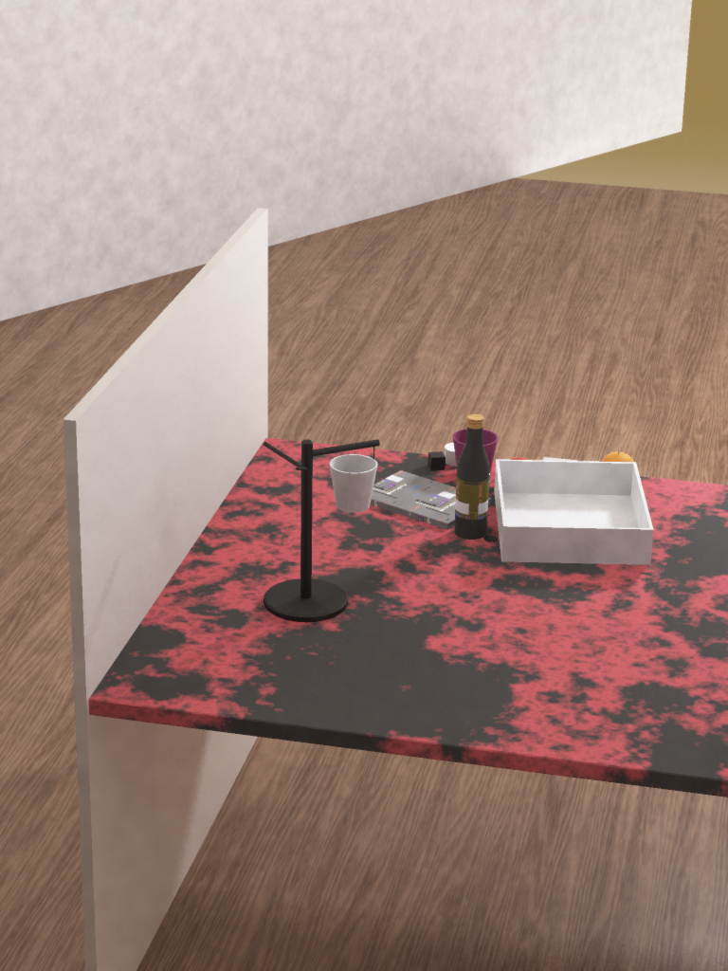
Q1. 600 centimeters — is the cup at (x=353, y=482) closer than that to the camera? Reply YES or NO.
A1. YES

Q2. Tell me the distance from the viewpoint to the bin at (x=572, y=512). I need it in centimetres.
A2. 414 centimeters

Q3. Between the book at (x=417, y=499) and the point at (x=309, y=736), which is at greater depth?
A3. the book at (x=417, y=499)

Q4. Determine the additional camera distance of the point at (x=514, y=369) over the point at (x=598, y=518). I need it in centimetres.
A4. 258 centimeters

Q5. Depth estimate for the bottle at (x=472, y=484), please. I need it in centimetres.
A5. 398 centimeters

